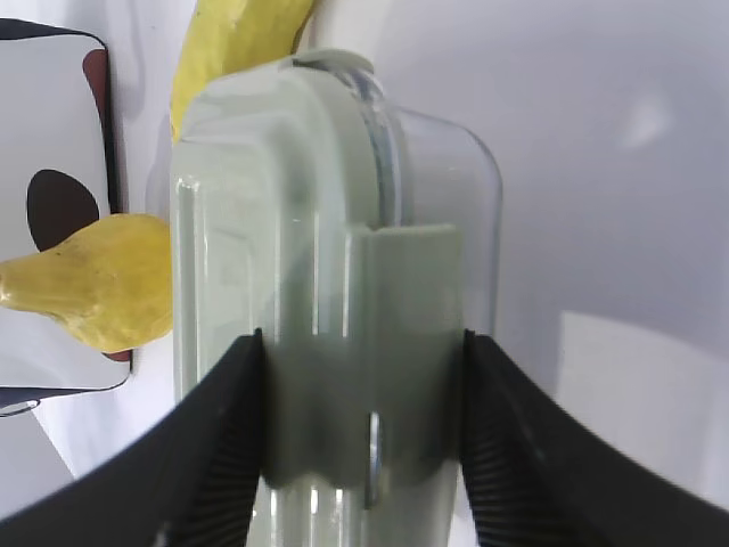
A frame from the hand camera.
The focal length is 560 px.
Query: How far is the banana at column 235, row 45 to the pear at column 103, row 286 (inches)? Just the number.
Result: 5.5
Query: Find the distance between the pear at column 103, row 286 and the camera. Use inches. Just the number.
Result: 10.6
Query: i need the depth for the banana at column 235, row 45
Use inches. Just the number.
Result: 7.8
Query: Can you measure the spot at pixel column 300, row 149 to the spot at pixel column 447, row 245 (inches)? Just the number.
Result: 1.3
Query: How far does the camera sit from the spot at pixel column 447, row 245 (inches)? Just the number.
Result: 3.9
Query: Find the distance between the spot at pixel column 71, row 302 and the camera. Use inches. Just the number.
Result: 10.5
